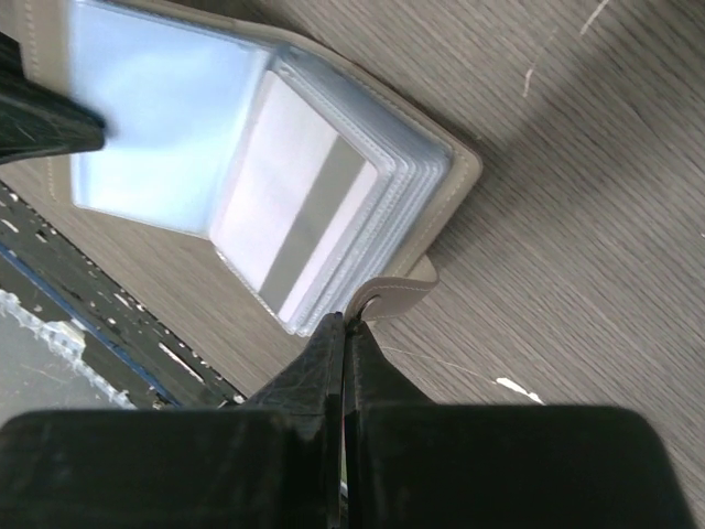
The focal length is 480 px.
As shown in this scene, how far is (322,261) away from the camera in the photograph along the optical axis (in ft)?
0.574

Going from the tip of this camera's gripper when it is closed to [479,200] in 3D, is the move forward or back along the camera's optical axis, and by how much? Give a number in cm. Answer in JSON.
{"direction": "forward", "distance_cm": 2.0}

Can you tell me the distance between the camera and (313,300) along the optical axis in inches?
7.37

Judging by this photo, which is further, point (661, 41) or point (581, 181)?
point (581, 181)

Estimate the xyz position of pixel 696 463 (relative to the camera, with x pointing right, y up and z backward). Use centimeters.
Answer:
(13.8, -8.0, -18.7)

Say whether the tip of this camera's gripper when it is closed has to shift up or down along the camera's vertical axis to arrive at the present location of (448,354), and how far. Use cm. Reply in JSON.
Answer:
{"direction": "down", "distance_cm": 2.0}

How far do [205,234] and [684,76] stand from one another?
17.9cm

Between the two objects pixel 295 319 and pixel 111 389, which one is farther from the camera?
pixel 111 389

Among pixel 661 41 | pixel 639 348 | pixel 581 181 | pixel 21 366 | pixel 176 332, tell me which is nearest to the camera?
pixel 661 41

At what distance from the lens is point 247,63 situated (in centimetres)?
15.6

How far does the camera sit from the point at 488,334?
0.197 m

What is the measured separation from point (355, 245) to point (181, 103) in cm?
7.8

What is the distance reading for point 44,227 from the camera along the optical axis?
0.292m

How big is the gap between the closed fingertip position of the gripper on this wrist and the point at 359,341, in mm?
29

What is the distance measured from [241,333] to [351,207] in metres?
0.137

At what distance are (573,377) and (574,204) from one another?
0.075m

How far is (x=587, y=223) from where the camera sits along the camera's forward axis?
15.7 centimetres

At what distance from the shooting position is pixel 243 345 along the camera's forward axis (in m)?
0.270

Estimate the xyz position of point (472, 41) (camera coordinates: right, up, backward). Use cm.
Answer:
(3.6, 6.7, -14.4)

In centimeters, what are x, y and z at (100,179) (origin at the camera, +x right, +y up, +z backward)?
(-9.8, 3.3, -18.6)

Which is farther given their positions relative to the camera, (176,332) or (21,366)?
(21,366)

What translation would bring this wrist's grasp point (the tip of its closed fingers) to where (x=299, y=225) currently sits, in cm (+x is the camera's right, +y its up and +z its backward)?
(-1.7, 3.4, -2.5)

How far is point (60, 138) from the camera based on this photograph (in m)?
0.162

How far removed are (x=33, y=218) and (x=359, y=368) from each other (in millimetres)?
281

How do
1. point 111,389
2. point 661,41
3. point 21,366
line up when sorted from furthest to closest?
point 21,366
point 111,389
point 661,41

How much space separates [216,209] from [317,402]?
0.135m

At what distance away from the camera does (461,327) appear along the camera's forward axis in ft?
0.659
